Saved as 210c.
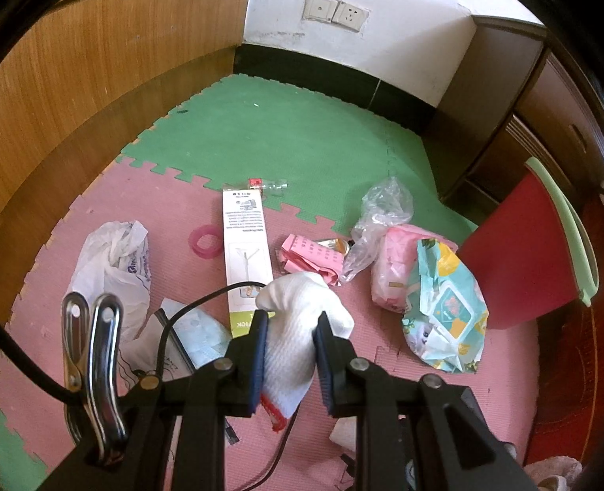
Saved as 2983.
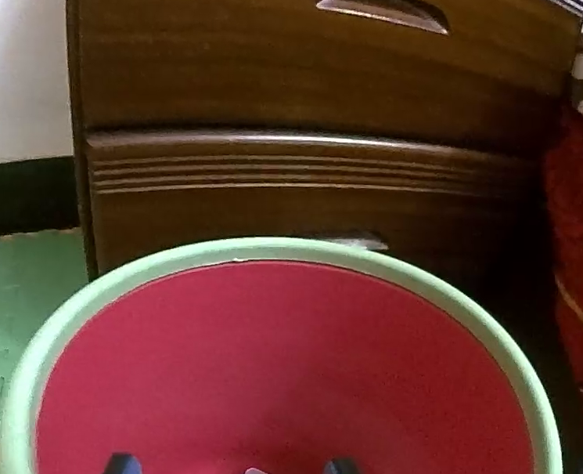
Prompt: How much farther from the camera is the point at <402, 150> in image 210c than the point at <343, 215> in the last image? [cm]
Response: 20.6 cm

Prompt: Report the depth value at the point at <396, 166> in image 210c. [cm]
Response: 52.9 cm

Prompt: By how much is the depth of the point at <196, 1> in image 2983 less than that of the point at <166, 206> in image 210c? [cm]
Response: 6.4 cm

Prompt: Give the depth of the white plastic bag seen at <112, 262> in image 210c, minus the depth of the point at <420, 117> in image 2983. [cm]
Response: -14.1 cm

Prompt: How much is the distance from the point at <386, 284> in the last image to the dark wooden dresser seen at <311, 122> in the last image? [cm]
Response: 12.7 cm

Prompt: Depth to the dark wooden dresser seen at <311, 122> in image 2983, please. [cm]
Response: 33.1 cm

